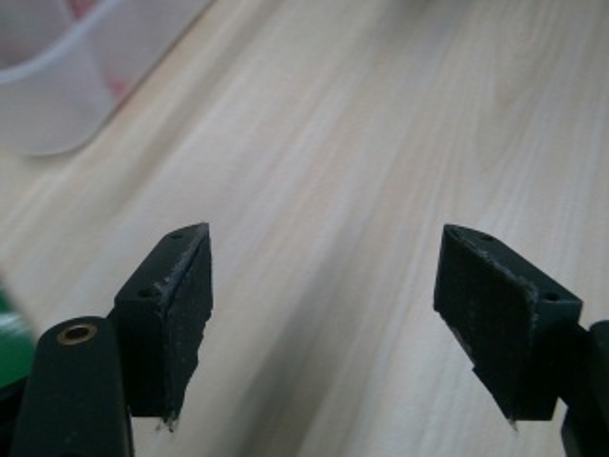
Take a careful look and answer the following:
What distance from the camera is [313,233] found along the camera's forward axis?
16.0 centimetres

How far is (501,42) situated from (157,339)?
9.42 inches

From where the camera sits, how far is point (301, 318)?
145 millimetres

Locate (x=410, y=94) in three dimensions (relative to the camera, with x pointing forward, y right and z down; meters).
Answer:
(0.200, 0.051, -0.064)

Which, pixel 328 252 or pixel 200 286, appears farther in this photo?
pixel 328 252

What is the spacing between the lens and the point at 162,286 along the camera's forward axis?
0.07 metres

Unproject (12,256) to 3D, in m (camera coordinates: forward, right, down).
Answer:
(0.140, -0.103, 0.010)

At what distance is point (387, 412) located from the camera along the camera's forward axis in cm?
13.6

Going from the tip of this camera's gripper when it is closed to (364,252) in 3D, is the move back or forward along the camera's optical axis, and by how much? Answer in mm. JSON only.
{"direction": "forward", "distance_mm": 47}

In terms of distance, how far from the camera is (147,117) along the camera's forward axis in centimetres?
17.2

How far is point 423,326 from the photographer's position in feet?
0.49

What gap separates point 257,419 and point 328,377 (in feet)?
0.09

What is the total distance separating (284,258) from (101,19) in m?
0.10

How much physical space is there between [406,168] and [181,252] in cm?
12.6

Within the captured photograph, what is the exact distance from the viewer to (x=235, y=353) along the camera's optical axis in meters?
0.14

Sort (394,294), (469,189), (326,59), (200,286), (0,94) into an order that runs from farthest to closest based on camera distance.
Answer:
(326,59), (469,189), (394,294), (0,94), (200,286)

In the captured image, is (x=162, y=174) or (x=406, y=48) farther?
(x=406, y=48)

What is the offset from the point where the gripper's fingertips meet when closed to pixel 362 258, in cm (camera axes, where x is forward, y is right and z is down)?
(4.6, 1.6, 0.5)

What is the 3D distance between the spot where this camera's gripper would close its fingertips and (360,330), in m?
0.05

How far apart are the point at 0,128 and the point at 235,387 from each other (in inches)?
4.57

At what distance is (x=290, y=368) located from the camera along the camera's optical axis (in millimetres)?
137

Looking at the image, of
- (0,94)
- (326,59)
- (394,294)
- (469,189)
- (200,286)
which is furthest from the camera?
(326,59)

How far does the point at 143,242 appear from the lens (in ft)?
0.49

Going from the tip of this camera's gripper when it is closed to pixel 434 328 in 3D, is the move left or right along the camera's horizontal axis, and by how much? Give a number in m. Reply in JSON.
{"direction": "right", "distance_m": 0.041}

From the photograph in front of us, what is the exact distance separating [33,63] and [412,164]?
0.468 feet

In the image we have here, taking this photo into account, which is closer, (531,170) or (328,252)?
(328,252)

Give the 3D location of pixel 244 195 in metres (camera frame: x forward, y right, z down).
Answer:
(0.163, -0.024, -0.013)
